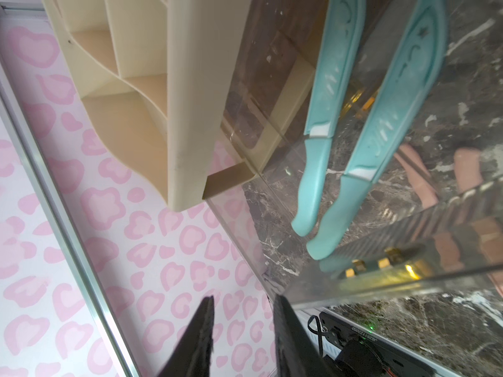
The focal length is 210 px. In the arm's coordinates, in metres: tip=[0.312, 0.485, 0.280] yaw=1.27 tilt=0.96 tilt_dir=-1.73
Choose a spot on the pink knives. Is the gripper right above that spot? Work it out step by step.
Pink knives: pixel (465, 169)
Where the gripper would land: (448, 158)
Gap right in the picture: about 0.017 m
Gap up in the picture: about -0.003 m
Picture right, in the arm's axes = (cos(yaw), sin(yaw)) = (cos(1.27), sin(1.27)) = (0.296, 0.955)
Picture up, in the arm's axes = (-sin(yaw), cos(yaw)) = (-0.955, 0.296)
Move = gap right * picture right + gap up * picture up = 0.017 * (0.296, 0.955) + (-0.003) * (-0.955, 0.296) = (0.008, 0.015) m
New position = tip + move = (0.312, 0.485) + (0.008, 0.015) = (0.320, 0.500) m
Distance to move = sqrt(0.008^2 + 0.015^2) = 0.017 m
Lined up (within 0.02 m)? 0.017 < 0.02, so yes
